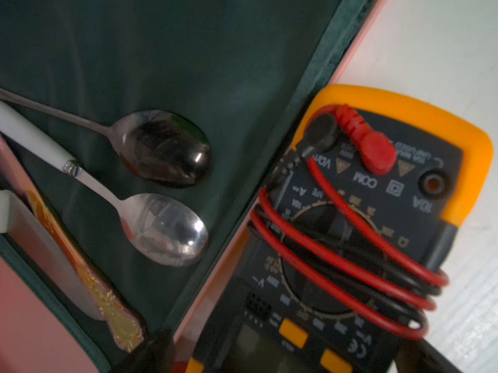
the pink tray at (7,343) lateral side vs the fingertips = left
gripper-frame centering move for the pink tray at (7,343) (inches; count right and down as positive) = (-8.6, +3.4)
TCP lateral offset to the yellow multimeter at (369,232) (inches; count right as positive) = +1.1
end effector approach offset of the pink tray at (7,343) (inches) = 2.2
